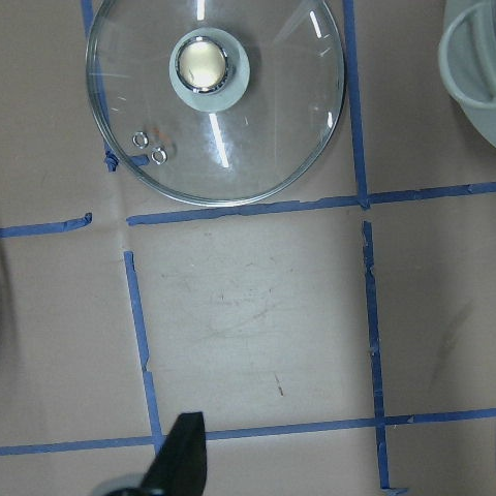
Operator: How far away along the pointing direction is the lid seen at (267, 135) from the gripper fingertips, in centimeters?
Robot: 31.5 centimeters
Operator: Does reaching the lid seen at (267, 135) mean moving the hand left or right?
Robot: Left
